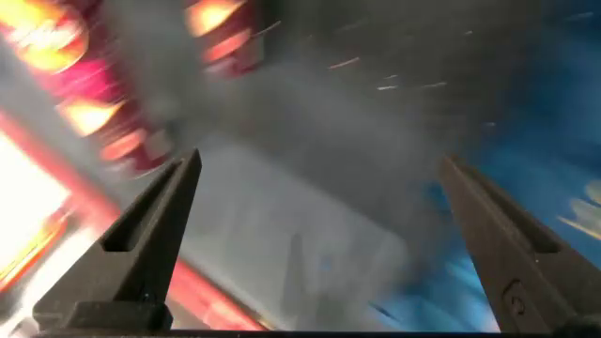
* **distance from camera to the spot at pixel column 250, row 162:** 34.0 centimeters
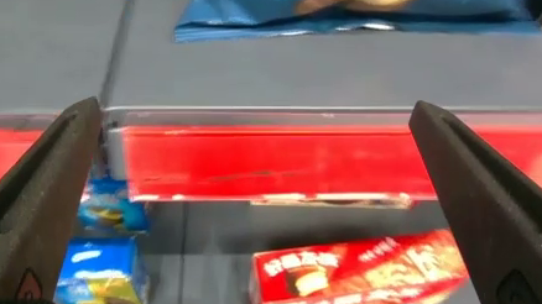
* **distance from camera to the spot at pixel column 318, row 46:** 22.6 centimeters
